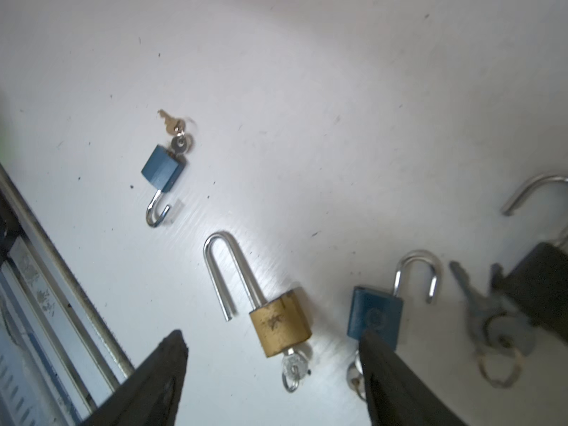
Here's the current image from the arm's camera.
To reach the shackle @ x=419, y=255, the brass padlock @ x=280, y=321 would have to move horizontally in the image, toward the right.
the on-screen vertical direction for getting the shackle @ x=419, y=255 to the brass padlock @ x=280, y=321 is down
